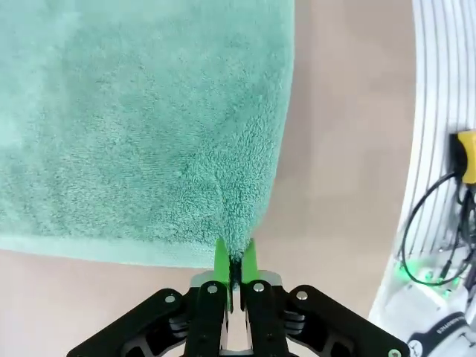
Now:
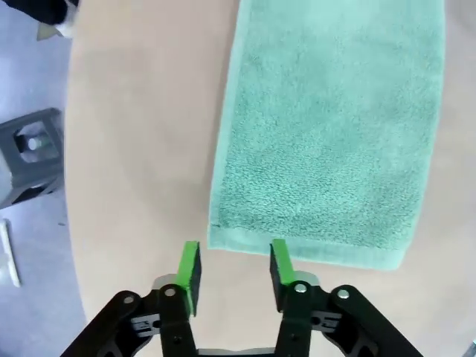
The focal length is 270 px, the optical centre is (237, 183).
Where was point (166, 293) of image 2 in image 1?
on the gripper
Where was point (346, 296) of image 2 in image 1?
on the gripper
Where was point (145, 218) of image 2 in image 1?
out of view
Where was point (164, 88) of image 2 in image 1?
out of view
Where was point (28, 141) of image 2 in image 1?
out of view
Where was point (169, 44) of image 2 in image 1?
out of view
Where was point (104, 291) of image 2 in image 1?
out of view
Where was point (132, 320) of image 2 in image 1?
on the gripper
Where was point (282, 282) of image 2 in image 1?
on the gripper
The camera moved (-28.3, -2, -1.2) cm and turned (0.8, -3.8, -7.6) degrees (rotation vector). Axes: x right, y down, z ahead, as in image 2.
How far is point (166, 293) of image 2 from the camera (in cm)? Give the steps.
Match in image 1: it moves with the camera, so can't triangulate
Depth by eye: about 9.9 cm
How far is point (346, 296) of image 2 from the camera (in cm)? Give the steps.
Match in image 1: it moves with the camera, so can't triangulate
Depth by eye: about 9.6 cm
